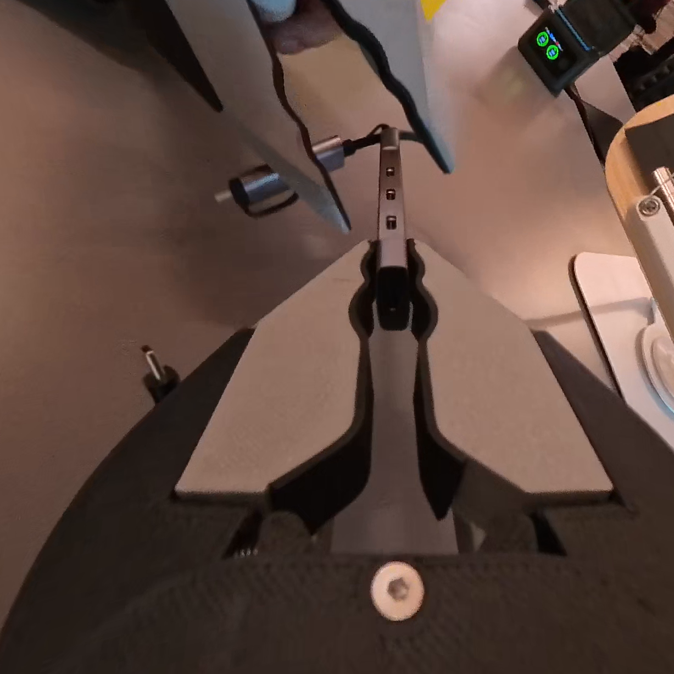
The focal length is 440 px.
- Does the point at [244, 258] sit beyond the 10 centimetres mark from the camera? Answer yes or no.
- Yes
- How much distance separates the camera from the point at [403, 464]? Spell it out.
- Twenty-two centimetres
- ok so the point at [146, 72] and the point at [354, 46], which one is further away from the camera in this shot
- The point at [354, 46]
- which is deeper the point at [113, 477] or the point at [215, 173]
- The point at [215, 173]
